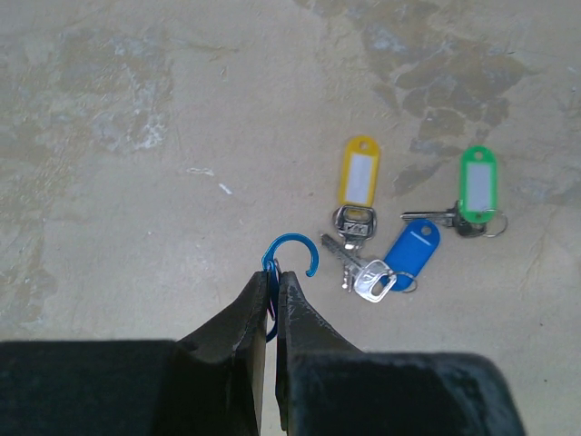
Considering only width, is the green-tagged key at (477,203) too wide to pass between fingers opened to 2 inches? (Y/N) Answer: N
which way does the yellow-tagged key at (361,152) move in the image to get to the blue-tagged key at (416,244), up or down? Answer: down
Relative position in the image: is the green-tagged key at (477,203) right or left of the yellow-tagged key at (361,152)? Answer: right
